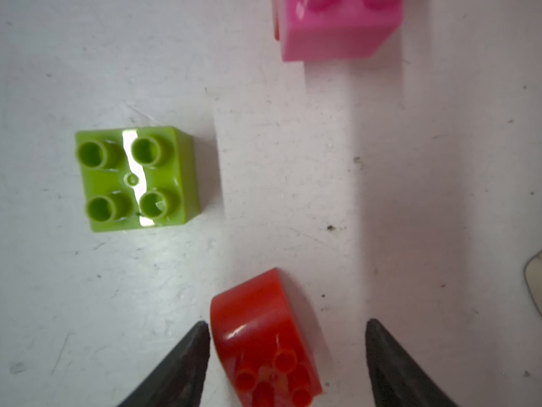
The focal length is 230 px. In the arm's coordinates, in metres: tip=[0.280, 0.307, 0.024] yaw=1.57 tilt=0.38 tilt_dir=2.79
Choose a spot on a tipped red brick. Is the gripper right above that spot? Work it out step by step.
Tipped red brick: at (264, 328)
Going straight down, the gripper lands at: (292, 333)
Offset right in the picture: about -0.011 m
Offset up in the picture: about 0.007 m
Picture right, in the arm's axes = (cos(yaw), sin(yaw)) = (cos(1.57), sin(1.57)) = (0.001, 1.000)
Picture up, in the arm's axes = (-sin(yaw), cos(yaw)) = (-1.000, 0.001)
Move = offset right * picture right + offset up * picture up = -0.011 * (0.001, 1.000) + 0.007 * (-1.000, 0.001) = (-0.007, -0.011) m
Goal = tip + move = (0.280, 0.307) + (-0.007, -0.011) = (0.273, 0.296) m
Distance to move = sqrt((-0.007)^2 + (-0.011)^2) = 0.013 m
Lined up (within 0.02 m)? 0.013 < 0.02, so yes
